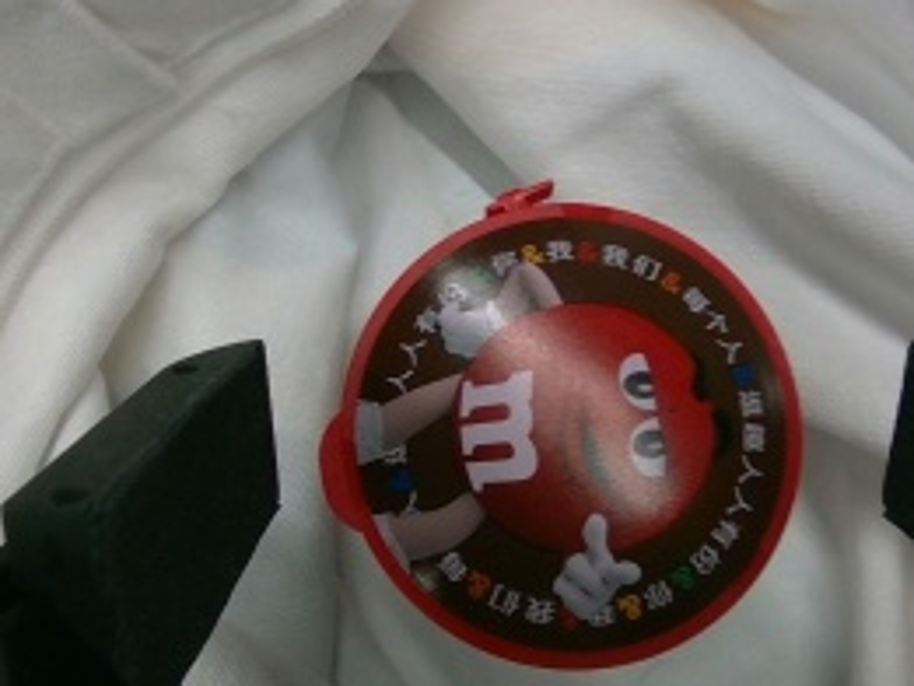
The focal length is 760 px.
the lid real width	6.3 cm
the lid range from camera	10.1 cm
